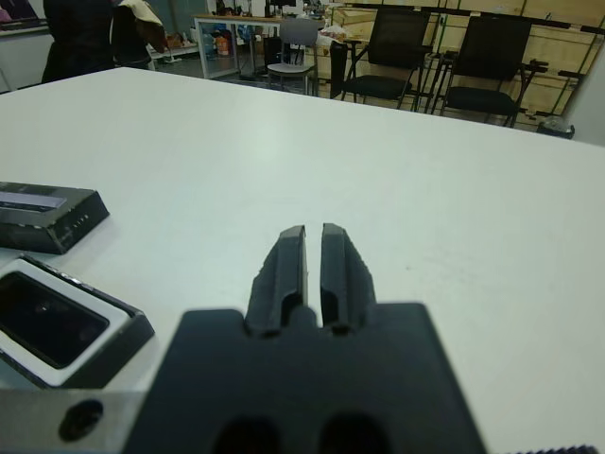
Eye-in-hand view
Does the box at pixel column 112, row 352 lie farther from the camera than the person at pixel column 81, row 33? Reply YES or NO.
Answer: NO.
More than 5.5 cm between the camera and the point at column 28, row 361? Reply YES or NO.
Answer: YES.
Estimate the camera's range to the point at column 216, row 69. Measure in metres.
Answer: I'd estimate 3.920 m.
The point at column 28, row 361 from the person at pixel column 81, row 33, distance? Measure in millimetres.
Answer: About 2173 mm.
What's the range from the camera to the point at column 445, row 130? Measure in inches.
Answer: Approximately 17.7 in.
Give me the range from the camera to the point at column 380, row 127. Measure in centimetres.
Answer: Approximately 44.9 cm.
